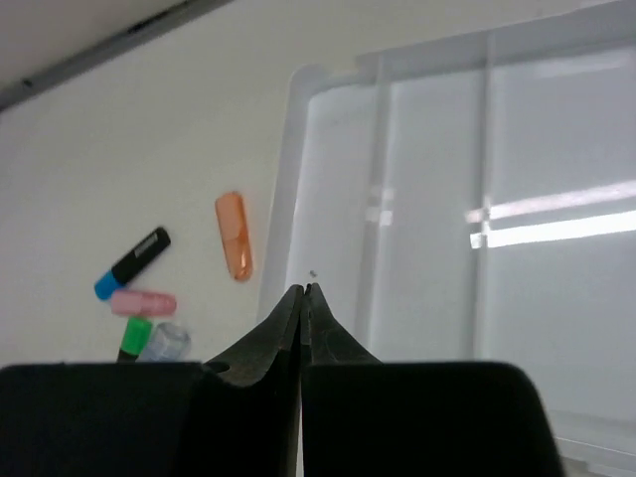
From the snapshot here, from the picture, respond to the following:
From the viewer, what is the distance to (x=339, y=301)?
1.030ft

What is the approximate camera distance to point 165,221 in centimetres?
42.3

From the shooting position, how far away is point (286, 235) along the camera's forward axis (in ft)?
1.125

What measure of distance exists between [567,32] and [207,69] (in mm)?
354

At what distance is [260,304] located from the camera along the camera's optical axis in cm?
33.7

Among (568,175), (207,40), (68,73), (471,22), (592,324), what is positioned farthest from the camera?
(68,73)

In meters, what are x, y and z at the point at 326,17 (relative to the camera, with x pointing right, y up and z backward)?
(0.006, 0.222, -0.386)

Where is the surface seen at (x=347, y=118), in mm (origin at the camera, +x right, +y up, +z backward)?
(24, 108, -346)

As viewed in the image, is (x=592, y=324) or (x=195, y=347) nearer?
(x=592, y=324)

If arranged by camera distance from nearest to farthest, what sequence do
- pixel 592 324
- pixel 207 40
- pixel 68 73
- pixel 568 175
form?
pixel 592 324, pixel 568 175, pixel 207 40, pixel 68 73

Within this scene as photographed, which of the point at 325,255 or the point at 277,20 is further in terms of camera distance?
the point at 277,20

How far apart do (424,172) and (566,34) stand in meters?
0.130

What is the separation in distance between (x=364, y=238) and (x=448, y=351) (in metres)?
0.105

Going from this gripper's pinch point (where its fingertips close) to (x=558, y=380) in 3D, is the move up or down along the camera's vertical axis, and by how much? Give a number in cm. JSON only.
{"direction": "down", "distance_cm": 6.6}

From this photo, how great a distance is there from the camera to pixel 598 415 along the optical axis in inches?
8.89

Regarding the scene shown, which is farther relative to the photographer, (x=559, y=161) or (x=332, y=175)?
(x=332, y=175)

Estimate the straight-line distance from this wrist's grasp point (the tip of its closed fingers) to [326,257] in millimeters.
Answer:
178

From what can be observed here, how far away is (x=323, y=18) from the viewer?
15.23 inches

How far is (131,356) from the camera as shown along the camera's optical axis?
38.3 centimetres

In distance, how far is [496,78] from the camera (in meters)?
0.294

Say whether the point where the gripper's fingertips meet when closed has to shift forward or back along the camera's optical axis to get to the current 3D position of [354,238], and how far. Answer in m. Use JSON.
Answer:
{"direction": "forward", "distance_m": 0.170}

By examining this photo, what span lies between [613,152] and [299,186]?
0.231 meters

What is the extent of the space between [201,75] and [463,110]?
30.2cm

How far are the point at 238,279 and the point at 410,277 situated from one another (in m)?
0.160

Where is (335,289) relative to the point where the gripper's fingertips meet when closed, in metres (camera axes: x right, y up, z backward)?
(0.018, -0.020, -0.168)

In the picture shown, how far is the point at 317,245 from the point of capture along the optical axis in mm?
333

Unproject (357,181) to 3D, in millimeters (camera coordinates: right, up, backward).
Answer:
(31, 50, -328)
